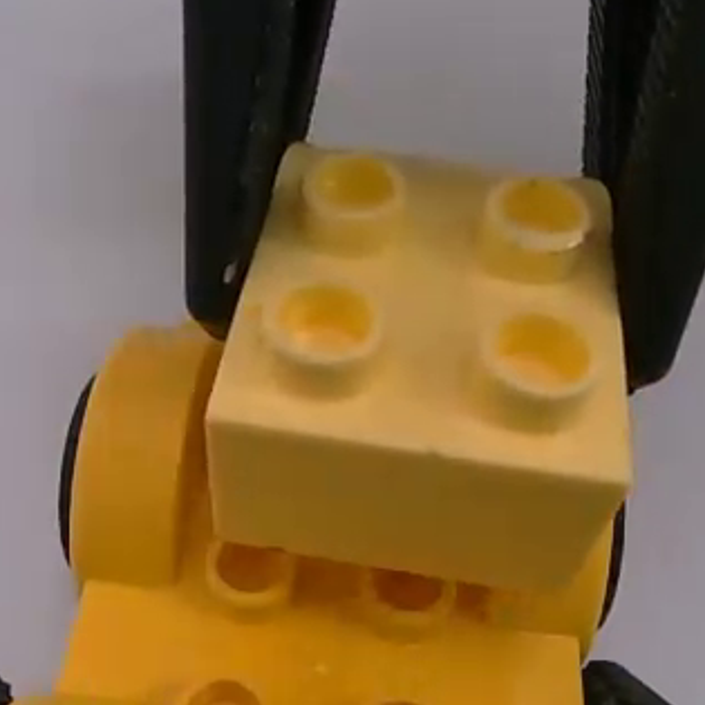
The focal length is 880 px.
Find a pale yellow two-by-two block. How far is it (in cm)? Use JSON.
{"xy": [424, 292], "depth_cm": 7.6}
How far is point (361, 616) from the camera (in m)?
0.085
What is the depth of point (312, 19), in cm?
9.6
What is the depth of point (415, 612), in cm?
8.4
